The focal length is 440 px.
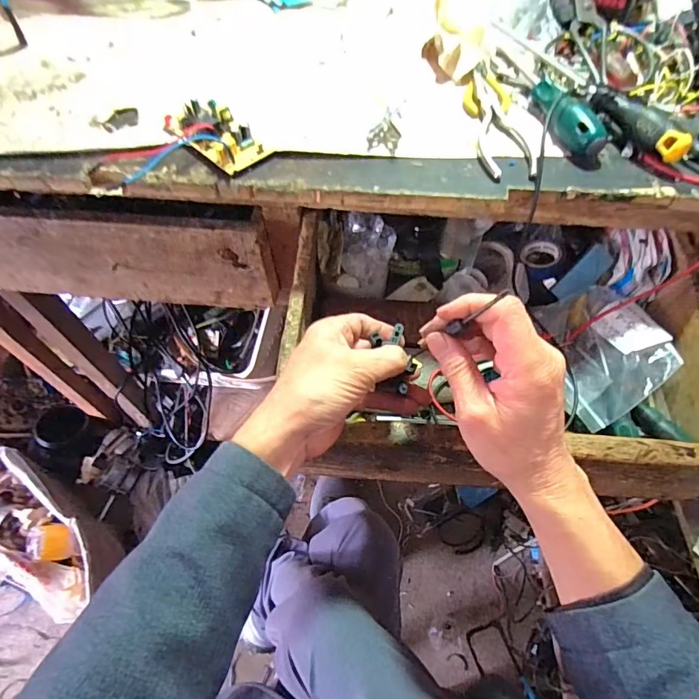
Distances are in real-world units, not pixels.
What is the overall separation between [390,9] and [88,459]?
97.3cm

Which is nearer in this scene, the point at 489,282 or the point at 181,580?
the point at 181,580

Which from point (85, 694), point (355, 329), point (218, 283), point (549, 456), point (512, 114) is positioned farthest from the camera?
point (218, 283)

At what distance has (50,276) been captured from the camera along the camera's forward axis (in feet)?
1.758

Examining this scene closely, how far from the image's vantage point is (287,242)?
20.57 inches

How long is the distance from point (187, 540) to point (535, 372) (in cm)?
23.0

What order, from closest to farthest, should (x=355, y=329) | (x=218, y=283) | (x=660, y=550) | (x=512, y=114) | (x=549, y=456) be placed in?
(x=549, y=456), (x=355, y=329), (x=512, y=114), (x=218, y=283), (x=660, y=550)

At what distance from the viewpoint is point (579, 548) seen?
27.7 cm

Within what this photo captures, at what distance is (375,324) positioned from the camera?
37.8cm

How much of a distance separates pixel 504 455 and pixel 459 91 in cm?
36.1

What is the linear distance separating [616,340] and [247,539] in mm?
390

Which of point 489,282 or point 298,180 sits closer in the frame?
point 298,180

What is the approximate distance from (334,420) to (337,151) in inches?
9.60

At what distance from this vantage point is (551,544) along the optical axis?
0.293 metres

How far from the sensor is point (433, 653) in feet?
2.854

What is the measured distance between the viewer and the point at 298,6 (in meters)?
0.542

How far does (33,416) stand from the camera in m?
1.073

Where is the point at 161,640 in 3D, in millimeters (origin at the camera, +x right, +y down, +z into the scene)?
(-102, 158, 239)

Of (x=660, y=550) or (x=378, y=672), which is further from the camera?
(x=660, y=550)

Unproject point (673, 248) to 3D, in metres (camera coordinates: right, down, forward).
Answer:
(0.327, -0.102, 0.445)

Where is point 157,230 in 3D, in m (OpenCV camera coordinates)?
(-0.198, -0.122, 0.455)

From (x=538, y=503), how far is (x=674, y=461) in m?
0.138

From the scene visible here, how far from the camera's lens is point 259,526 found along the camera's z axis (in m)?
0.284
